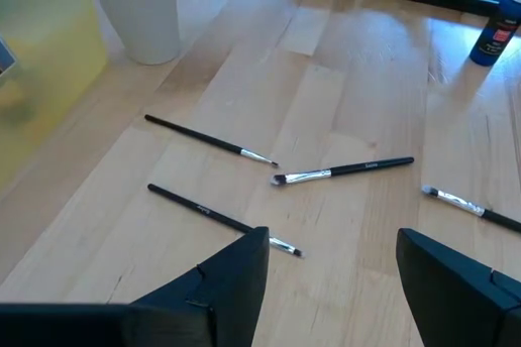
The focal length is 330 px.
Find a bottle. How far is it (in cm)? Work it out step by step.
Position in the image: (504, 23)
Edge pixels: (488, 21), (512, 36)
Span in the image = √((512 - 488)² + (36 - 21)²) = 28 px
Physical span ≈ 3.2 cm
Distance from the camera = focal length · physical span / span in the image = 330 · 3.2 / 28 = 37.7 cm
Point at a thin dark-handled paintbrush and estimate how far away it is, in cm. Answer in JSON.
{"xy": [221, 144], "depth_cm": 30.4}
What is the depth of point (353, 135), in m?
0.326
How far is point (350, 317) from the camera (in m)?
0.229
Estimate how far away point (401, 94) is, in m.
0.367
